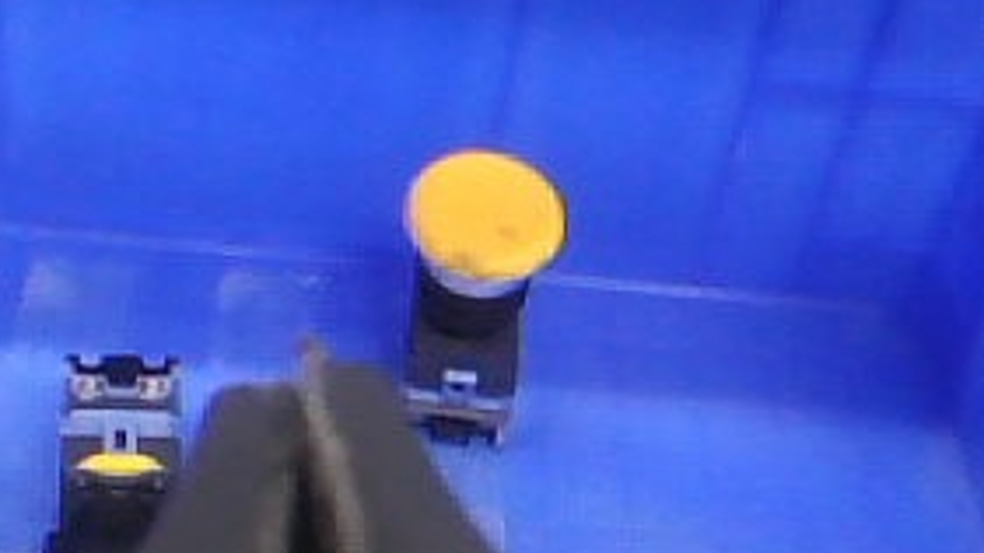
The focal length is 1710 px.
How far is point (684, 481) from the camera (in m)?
0.436
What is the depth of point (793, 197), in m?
0.460
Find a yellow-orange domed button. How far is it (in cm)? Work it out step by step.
Pixel: (484, 215)
Endpoints: (407, 215), (565, 215)
Size in pixels = 565 - 407 = 158 px
True size ≈ 3.7 cm
Depth = focal length · true size / size in pixels = 1710 · 3.7 / 158 = 40.0 cm
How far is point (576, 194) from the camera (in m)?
0.466
